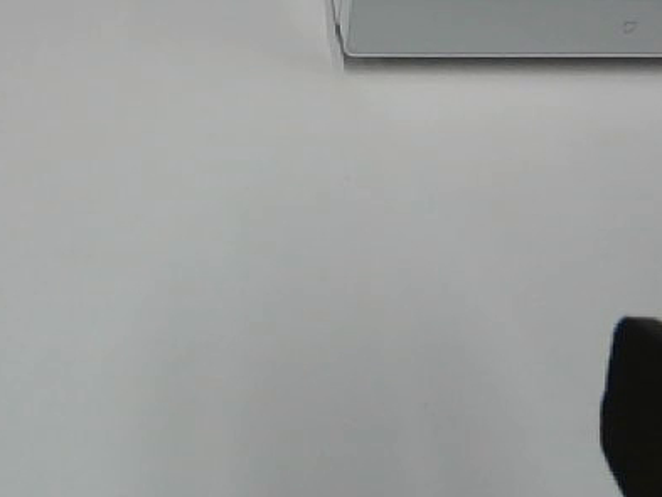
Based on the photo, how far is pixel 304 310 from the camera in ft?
1.33

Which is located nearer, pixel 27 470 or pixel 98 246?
pixel 27 470

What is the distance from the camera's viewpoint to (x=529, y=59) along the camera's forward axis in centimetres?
53.0

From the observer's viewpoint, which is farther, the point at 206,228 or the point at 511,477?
the point at 206,228

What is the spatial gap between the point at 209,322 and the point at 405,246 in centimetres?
10.9

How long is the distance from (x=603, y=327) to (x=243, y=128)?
22.0 centimetres

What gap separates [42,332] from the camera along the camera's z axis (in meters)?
0.39

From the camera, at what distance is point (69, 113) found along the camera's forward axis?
47.7 centimetres

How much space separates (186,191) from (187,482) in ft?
0.53

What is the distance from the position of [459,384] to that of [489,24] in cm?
22.4

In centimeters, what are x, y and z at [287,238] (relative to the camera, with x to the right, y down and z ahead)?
(-2.3, -0.5, 43.2)

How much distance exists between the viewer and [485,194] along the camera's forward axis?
460 millimetres

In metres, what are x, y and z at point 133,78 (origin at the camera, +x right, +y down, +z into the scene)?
(-0.122, -0.105, 0.500)

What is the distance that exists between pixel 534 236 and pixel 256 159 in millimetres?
155

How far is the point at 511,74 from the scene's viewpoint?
0.52 metres

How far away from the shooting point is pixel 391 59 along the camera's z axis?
0.52 metres

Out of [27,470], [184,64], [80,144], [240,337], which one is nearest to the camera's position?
[27,470]

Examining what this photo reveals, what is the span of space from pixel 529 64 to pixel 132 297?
291 mm

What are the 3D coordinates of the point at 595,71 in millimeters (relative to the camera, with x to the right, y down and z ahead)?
(165, -111, 528)

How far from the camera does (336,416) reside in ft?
1.23

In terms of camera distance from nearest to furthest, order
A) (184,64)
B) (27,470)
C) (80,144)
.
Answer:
(27,470) < (80,144) < (184,64)

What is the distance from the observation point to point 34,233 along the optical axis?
0.42 m
